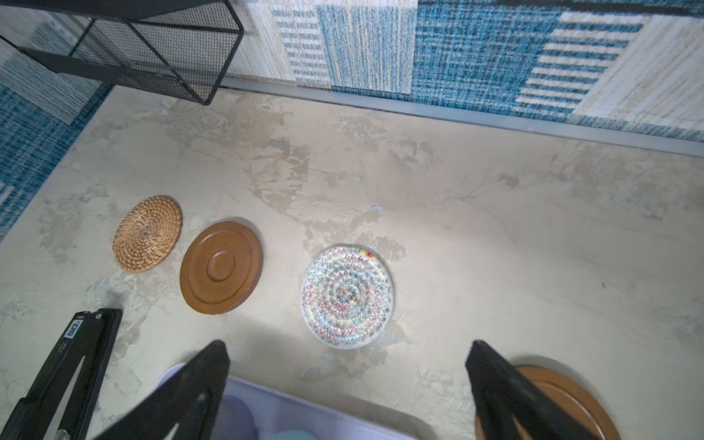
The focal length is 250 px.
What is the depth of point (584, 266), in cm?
25.5
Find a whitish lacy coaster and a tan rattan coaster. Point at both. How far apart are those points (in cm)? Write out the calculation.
Whitish lacy coaster: pixel (345, 289), depth ≈ 28.1 cm
Tan rattan coaster: pixel (147, 233), depth ≈ 35.9 cm
Offset across the image ≈ 29.2 cm
Depth offset = 35.9 - 28.1 = 7.8 cm
Straight-line distance = sqrt(offset across the image^2 + depth offset^2) = sqrt(29.2^2 + 7.8^2) = 30.2 cm
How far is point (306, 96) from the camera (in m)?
0.410
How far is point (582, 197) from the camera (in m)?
0.278
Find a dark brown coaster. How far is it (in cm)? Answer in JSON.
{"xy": [221, 266], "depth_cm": 32.0}
